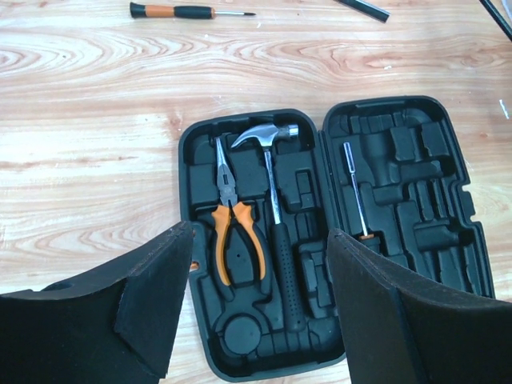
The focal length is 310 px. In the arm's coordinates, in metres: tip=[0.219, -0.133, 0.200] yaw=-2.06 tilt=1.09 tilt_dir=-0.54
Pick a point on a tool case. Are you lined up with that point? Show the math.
Tool case: pixel (411, 175)
Spot straight below the gripper: (244, 249)
Offset right in the picture: about 0.184 m
Offset up in the picture: about 0.087 m
Picture right, in the arm's axes = (cos(yaw), sin(yaw)) = (cos(-2.06), sin(-2.06)) = (-0.470, -0.883)
Picture up, in the arm's axes = (-sin(yaw), cos(yaw)) = (0.883, -0.470)
Move = offset right * picture right + offset up * picture up = 0.184 * (-0.470, -0.883) + 0.087 * (0.883, -0.470) = (-0.010, -0.203) m
Target = tip + move = (0.219, -0.133) + (-0.010, -0.203) = (0.209, -0.336) m
Length of the move = sqrt((-0.010)^2 + (-0.203)^2) = 0.203 m
Lined up (within 0.02 m)? 0.203 >= 0.02, so no
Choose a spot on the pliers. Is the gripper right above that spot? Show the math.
Pliers: pixel (226, 184)
Spot straight below the gripper: (244, 249)
Offset right in the picture: about -0.021 m
Offset up in the picture: about 0.063 m
Picture right, in the arm's axes = (cos(yaw), sin(yaw)) = (cos(-2.06), sin(-2.06)) = (-0.470, -0.883)
Picture up, in the arm's axes = (-sin(yaw), cos(yaw)) = (0.883, -0.470)
Move = offset right * picture right + offset up * picture up = -0.021 * (-0.470, -0.883) + 0.063 * (0.883, -0.470) = (0.065, -0.011) m
Target = tip + move = (0.219, -0.133) + (0.065, -0.011) = (0.284, -0.144) m
Length of the move = sqrt(0.065^2 + (-0.011)^2) = 0.066 m
Lined up (within 0.02 m)? 0.066 >= 0.02, so no
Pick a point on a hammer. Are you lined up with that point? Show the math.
Hammer: pixel (267, 132)
Spot straight below the gripper: (244, 249)
Offset right in the picture: about 0.019 m
Offset up in the picture: about 0.120 m
Picture right, in the arm's axes = (cos(yaw), sin(yaw)) = (cos(-2.06), sin(-2.06)) = (-0.470, -0.883)
Picture up, in the arm's axes = (-sin(yaw), cos(yaw)) = (0.883, -0.470)
Move = offset right * picture right + offset up * picture up = 0.019 * (-0.470, -0.883) + 0.120 * (0.883, -0.470) = (0.097, -0.073) m
Target = tip + move = (0.219, -0.133) + (0.097, -0.073) = (0.316, -0.206) m
Length of the move = sqrt(0.097^2 + (-0.073)^2) = 0.121 m
Lined up (within 0.02 m)? 0.121 >= 0.02, so no
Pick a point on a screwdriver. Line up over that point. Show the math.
Screwdriver: pixel (210, 14)
Spot straight below the gripper: (244, 249)
Offset right in the picture: about -0.050 m
Offset up in the picture: about 0.267 m
Picture right, in the arm's axes = (cos(yaw), sin(yaw)) = (cos(-2.06), sin(-2.06)) = (-0.470, -0.883)
Picture up, in the arm's axes = (-sin(yaw), cos(yaw)) = (0.883, -0.470)
Move = offset right * picture right + offset up * picture up = -0.050 * (-0.470, -0.883) + 0.267 * (0.883, -0.470) = (0.259, -0.081) m
Target = tip + move = (0.219, -0.133) + (0.259, -0.081) = (0.478, -0.214) m
Length of the move = sqrt(0.259^2 + (-0.081)^2) = 0.271 m
Lined up to begin with (within 0.02 m)? 0.271 >= 0.02, so no
